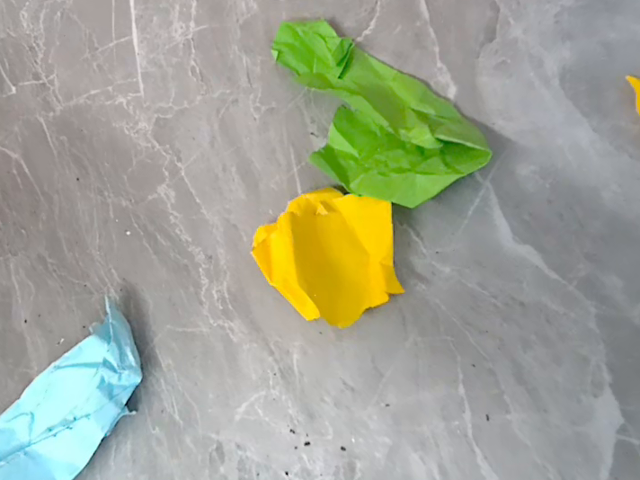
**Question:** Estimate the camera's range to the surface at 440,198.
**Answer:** 26cm

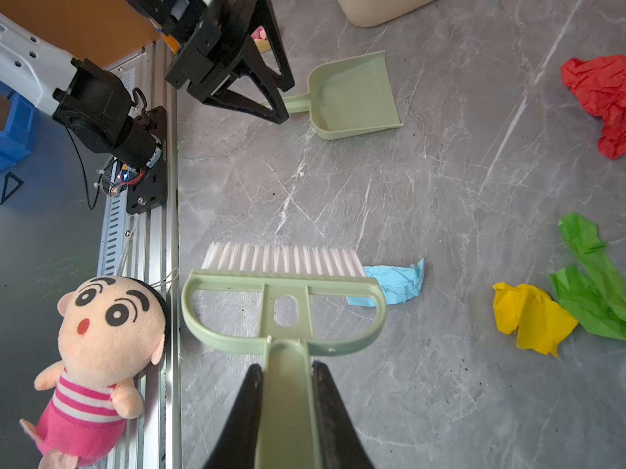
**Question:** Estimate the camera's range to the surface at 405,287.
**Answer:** 27cm

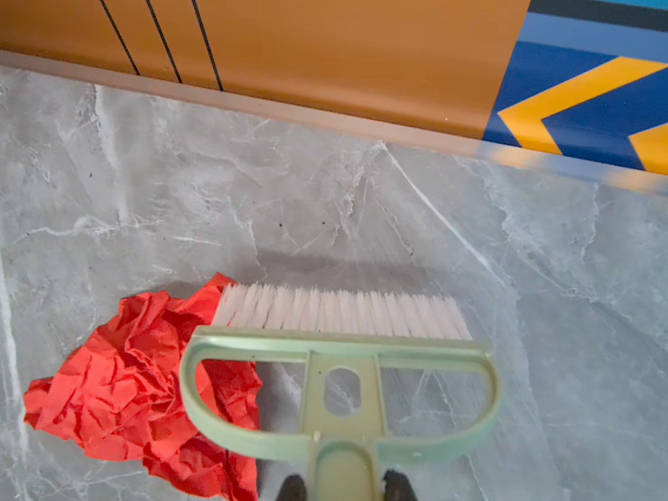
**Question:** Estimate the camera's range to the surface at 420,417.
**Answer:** 19cm

